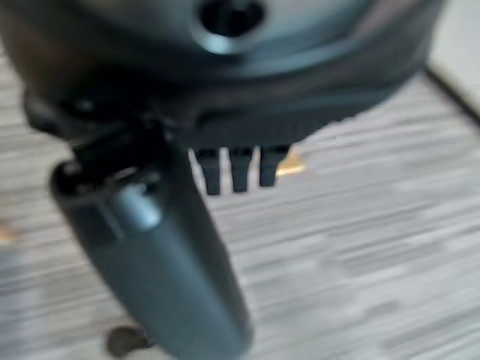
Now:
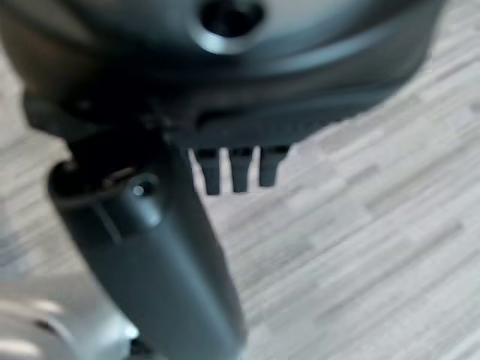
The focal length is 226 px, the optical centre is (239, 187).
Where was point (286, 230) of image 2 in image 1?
[290, 349]
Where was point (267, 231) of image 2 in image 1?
[269, 344]
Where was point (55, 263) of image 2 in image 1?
[44, 316]
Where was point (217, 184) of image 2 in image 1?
on the gripper
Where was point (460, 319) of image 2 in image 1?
out of view
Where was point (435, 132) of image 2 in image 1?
[454, 280]
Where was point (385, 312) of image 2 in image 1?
out of view
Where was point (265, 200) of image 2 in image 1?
[274, 307]
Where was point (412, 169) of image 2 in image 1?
[429, 315]
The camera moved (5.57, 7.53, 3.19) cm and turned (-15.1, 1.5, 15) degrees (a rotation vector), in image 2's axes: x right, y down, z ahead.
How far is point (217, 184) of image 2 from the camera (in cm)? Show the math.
In image 1: it moves with the camera, so can't triangulate
Depth by eye ≈ 12.9 cm
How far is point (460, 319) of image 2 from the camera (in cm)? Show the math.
In image 1: out of view, so can't triangulate
Depth by eye ≈ 52.7 cm
